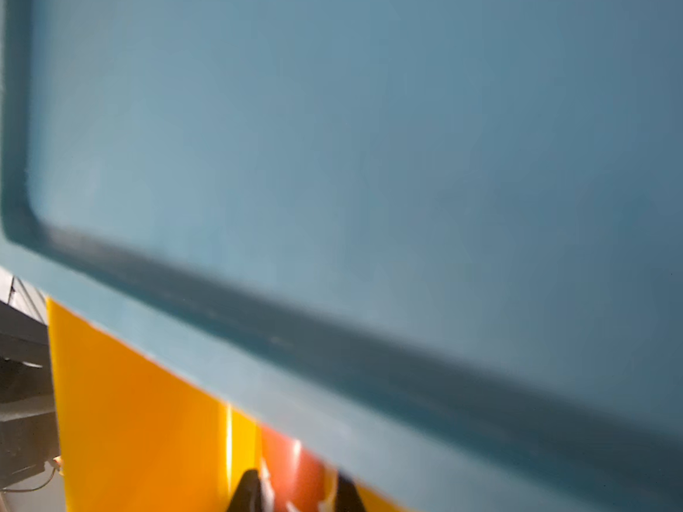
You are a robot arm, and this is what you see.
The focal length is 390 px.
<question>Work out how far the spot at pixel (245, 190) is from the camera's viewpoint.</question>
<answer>About 1.8in</answer>
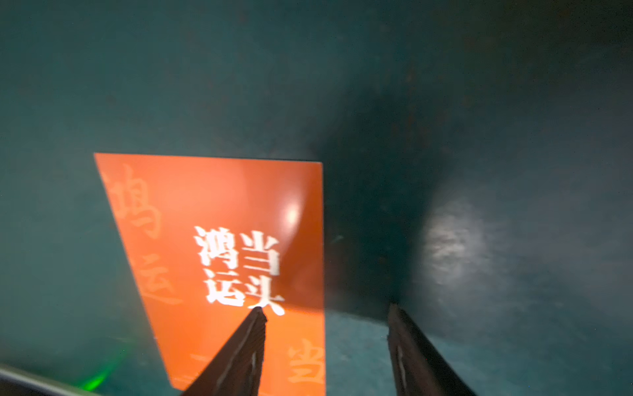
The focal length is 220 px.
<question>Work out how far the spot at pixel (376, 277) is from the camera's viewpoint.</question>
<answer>About 3.7in</answer>
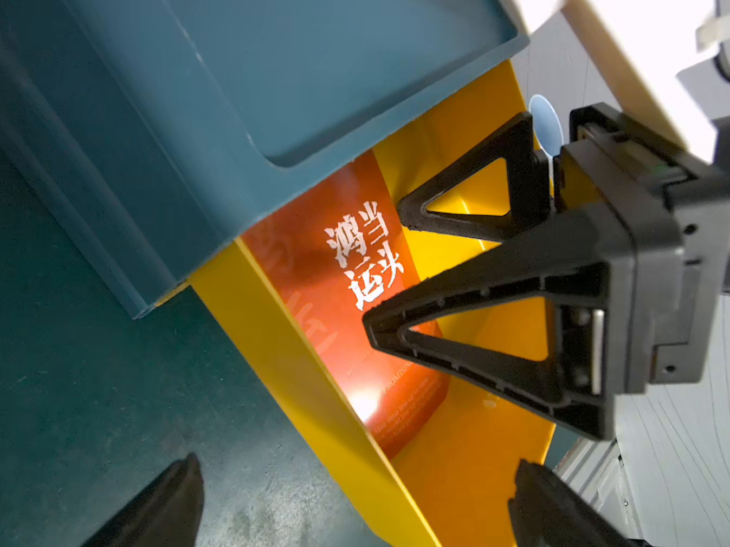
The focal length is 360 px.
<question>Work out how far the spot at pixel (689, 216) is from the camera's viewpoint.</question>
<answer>About 3.6in</answer>
